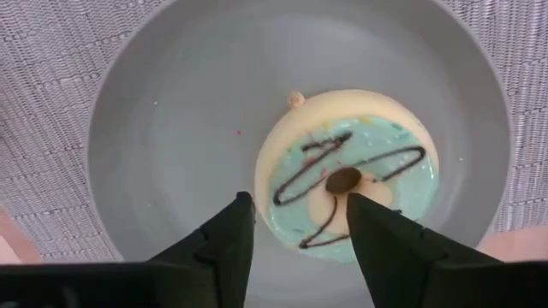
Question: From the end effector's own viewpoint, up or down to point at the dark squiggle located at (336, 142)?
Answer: Up

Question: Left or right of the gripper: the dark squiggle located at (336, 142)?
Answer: Right

